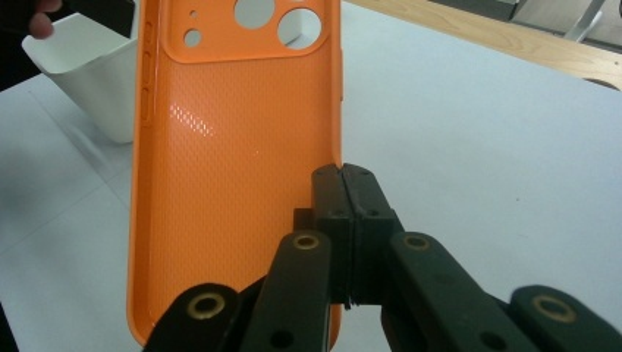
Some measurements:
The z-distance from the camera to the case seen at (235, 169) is 10.9 cm.
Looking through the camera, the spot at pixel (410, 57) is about 36.6 cm away.
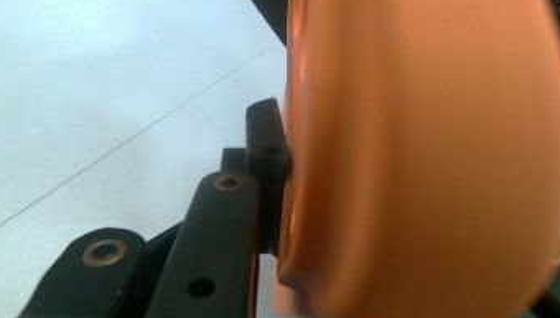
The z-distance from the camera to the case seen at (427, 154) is 4.7 cm.
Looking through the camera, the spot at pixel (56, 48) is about 22.0 cm away.
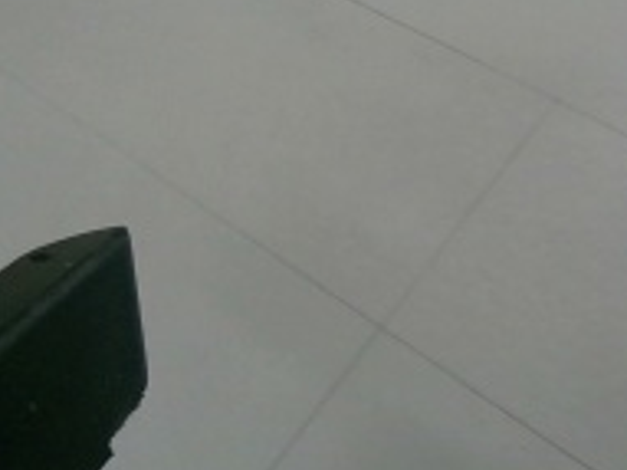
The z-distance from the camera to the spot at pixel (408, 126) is 22.4 cm.
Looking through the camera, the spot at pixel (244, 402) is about 19.6 cm away.
